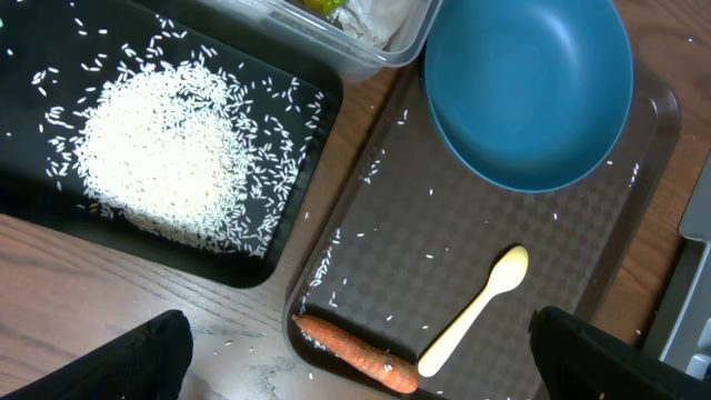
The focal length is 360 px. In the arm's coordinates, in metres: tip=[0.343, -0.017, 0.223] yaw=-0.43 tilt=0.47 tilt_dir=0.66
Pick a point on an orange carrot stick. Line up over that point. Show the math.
Orange carrot stick: at (376, 362)
Spot straight below the gripper: (296, 227)
Offset right in the image ≈ 0.070 m
Offset up in the image ≈ -0.121 m
Image right, in the arm's axes = (cos(yaw), sin(yaw)) = (cos(-0.43), sin(-0.43)) = (0.909, -0.417)
Image up, in the arm's axes = (-sin(yaw), cos(yaw)) = (0.417, 0.909)
Move = offset right * image right + offset up * image up = 0.070 * (0.909, -0.417) + (-0.121) * (0.417, 0.909) = (0.013, -0.139) m
Target = tip + move = (0.343, -0.017) + (0.013, -0.139) = (0.356, -0.156) m
Length of the move = sqrt(0.013^2 + (-0.139)^2) = 0.140 m
Already lined up (within 0.02 m)? 0.140 >= 0.02, so no
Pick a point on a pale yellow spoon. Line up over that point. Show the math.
Pale yellow spoon: at (509, 270)
Spot straight below the gripper: (296, 227)
Offset right in the image ≈ 0.211 m
Offset up in the image ≈ -0.045 m
Image right, in the arm's axes = (cos(yaw), sin(yaw)) = (cos(-0.43), sin(-0.43)) = (0.909, -0.417)
Image up, in the arm's axes = (-sin(yaw), cos(yaw)) = (0.417, 0.909)
Move = offset right * image right + offset up * image up = 0.211 * (0.909, -0.417) + (-0.045) * (0.417, 0.909) = (0.173, -0.129) m
Target = tip + move = (0.343, -0.017) + (0.173, -0.129) = (0.516, -0.146) m
Length of the move = sqrt(0.173^2 + (-0.129)^2) = 0.216 m
Already lined up (within 0.02 m)? 0.216 >= 0.02, so no
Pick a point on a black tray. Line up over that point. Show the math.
Black tray: at (42, 39)
Spot straight below the gripper: (296, 227)
Offset right in the image ≈ -0.192 m
Offset up in the image ≈ 0.147 m
Image right, in the arm's axes = (cos(yaw), sin(yaw)) = (cos(-0.43), sin(-0.43)) = (0.909, -0.417)
Image up, in the arm's axes = (-sin(yaw), cos(yaw)) = (0.417, 0.909)
Move = offset right * image right + offset up * image up = -0.192 * (0.909, -0.417) + 0.147 * (0.417, 0.909) = (-0.113, 0.214) m
Target = tip + move = (0.343, -0.017) + (-0.113, 0.214) = (0.230, 0.197) m
Length of the move = sqrt((-0.113)^2 + 0.214^2) = 0.242 m
Already lined up (within 0.02 m)? 0.242 >= 0.02, so no
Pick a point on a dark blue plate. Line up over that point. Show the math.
Dark blue plate: at (529, 57)
Spot straight below the gripper: (296, 227)
Offset right in the image ≈ 0.226 m
Offset up in the image ≈ 0.167 m
Image right, in the arm's axes = (cos(yaw), sin(yaw)) = (cos(-0.43), sin(-0.43)) = (0.909, -0.417)
Image up, in the arm's axes = (-sin(yaw), cos(yaw)) = (0.417, 0.909)
Move = offset right * image right + offset up * image up = 0.226 * (0.909, -0.417) + 0.167 * (0.417, 0.909) = (0.275, 0.058) m
Target = tip + move = (0.343, -0.017) + (0.275, 0.058) = (0.618, 0.041) m
Length of the move = sqrt(0.275^2 + 0.058^2) = 0.281 m
Already lined up (within 0.02 m)? 0.281 >= 0.02, so no
